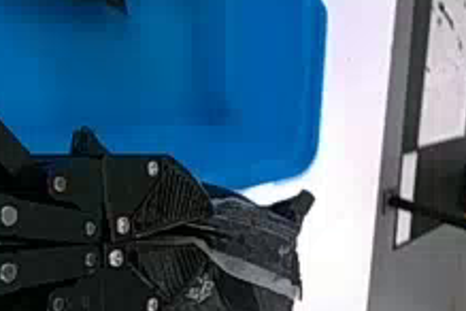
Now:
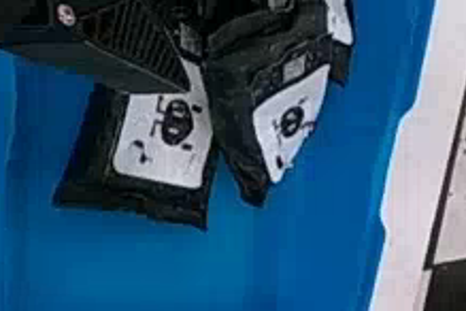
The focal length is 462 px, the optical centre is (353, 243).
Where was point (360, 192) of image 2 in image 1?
out of view
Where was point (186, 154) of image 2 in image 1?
out of view
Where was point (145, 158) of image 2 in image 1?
out of view
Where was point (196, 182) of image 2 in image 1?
out of view
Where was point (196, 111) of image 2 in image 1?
out of view
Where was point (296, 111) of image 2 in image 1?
out of view
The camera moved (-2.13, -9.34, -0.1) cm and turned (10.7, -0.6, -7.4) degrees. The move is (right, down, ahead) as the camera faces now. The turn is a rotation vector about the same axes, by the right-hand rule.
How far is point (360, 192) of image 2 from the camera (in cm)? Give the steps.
Match in image 1: out of view, so can't triangulate
Depth: about 32.9 cm
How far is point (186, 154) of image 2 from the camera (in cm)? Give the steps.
Match in image 1: out of view, so can't triangulate
Depth: about 25.8 cm
